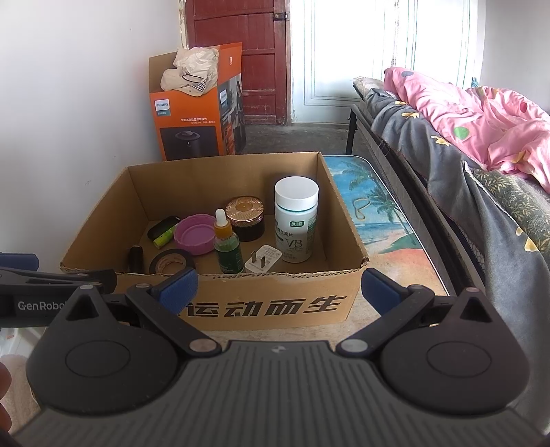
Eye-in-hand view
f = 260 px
**Question:** Seen from the wrist camera, is moving the white pill bottle at (296, 220) toward the orange appliance carton at (196, 113) a move to the right or to the left?
**Answer:** left

**Question:** To be placed on the orange appliance carton at (196, 113), does the black tape roll have to go down or up in the frame?
**Answer:** up

**Question:** To get to the black tube, does the orange appliance carton at (196, 113) need to travel up or down in the frame?
**Answer:** down

**Question:** With respect to the green dropper bottle at (227, 246), is the black tube on the right or the left as seen in the photo?
**Answer:** left

